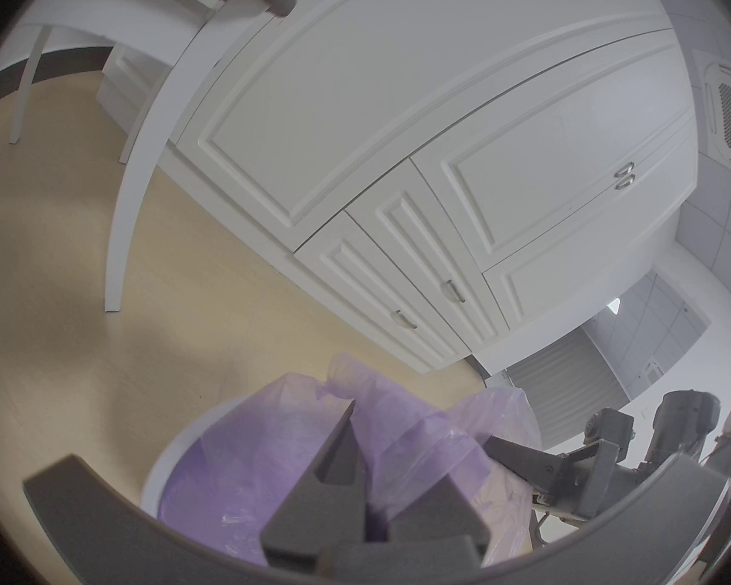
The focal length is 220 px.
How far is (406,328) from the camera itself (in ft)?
2.468

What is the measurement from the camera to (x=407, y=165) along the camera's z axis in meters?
0.419

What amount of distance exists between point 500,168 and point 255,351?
671 millimetres

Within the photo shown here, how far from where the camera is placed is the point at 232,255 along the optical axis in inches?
19.48

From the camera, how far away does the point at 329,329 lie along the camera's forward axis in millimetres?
655

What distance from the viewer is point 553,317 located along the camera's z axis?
5.382 ft

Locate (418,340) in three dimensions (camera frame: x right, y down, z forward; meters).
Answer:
(0.196, 0.178, 0.798)

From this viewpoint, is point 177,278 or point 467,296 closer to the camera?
point 177,278

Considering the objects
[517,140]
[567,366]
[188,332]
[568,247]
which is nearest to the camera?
[188,332]

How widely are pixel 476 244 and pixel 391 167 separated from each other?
30.5 centimetres

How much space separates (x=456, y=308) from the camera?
0.695 m

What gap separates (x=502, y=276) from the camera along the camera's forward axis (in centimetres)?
61.8

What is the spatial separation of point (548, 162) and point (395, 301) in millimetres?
575

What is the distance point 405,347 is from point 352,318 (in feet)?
0.828

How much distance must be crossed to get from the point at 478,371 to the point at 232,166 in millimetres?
2523

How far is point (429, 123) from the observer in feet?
1.187

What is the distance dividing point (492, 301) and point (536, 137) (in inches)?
20.04

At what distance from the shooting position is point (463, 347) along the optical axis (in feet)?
2.771

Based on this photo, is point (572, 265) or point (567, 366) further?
point (567, 366)

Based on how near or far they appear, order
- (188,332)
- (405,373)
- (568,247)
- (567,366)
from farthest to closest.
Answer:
1. (567,366)
2. (405,373)
3. (568,247)
4. (188,332)

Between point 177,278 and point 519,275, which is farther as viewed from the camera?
point 519,275

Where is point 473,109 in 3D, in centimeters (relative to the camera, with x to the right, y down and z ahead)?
(21.6, -37.3, 33.5)

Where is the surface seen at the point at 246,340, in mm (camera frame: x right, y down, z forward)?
(-243, 98, 416)
